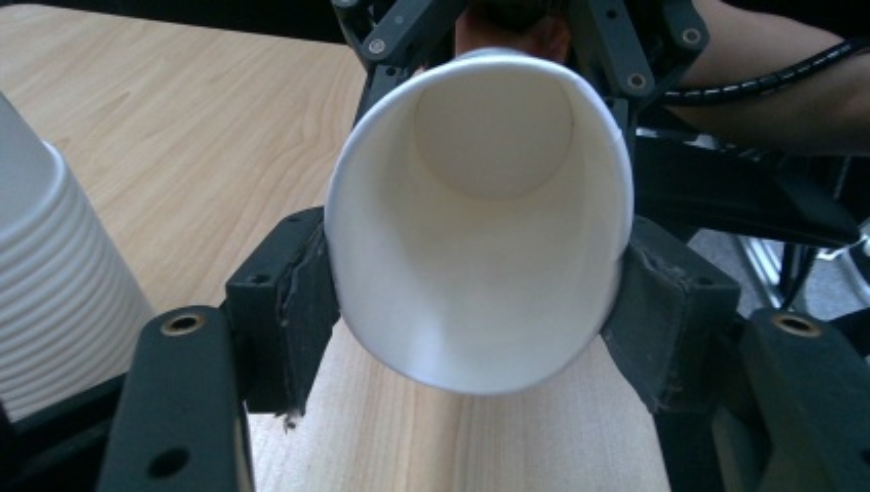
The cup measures 0.06 meters across.
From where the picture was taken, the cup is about 0.14 meters away.
